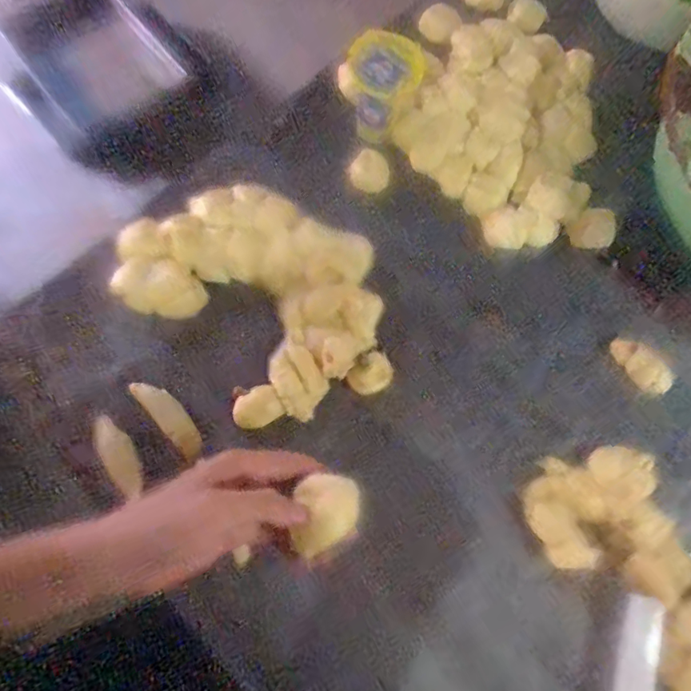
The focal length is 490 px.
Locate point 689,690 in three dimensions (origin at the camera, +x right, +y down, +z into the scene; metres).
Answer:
(0.271, 0.272, 0.384)

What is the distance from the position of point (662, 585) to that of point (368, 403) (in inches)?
11.22

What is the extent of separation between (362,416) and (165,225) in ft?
0.842

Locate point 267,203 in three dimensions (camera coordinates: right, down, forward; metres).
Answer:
(-0.079, -0.143, 0.491)

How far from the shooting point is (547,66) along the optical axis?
0.536 meters

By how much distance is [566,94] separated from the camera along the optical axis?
531mm

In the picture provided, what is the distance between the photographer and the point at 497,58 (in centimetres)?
52.7

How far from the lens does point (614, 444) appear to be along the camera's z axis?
0.451 meters

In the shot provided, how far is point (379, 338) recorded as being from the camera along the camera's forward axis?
45.9 centimetres

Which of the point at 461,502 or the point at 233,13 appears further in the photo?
the point at 233,13

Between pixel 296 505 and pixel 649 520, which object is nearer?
pixel 296 505

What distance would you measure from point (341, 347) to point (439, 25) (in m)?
0.415

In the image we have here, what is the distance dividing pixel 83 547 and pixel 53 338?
9.24 inches

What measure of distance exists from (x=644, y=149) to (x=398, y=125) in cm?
24.8

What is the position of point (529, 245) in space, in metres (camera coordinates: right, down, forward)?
(0.190, -0.103, 0.501)

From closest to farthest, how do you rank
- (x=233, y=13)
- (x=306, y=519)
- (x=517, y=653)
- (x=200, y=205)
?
(x=306, y=519)
(x=517, y=653)
(x=200, y=205)
(x=233, y=13)

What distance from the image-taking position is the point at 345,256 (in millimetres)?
488

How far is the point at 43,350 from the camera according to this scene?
441 mm

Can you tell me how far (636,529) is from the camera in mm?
423

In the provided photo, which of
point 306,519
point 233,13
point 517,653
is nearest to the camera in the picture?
point 306,519

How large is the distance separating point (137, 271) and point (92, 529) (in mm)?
269

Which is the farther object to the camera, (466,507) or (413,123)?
(413,123)

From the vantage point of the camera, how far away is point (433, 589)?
16.87 inches
